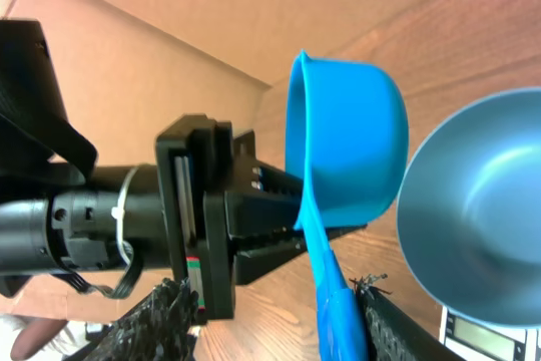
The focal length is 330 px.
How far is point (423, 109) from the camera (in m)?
0.437
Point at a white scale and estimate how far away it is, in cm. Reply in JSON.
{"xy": [481, 342], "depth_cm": 28.1}
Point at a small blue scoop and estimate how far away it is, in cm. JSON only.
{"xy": [348, 131], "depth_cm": 12.4}
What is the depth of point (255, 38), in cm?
71.8
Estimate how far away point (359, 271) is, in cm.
45.4
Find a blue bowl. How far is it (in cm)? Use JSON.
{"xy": [497, 199], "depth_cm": 28.4}
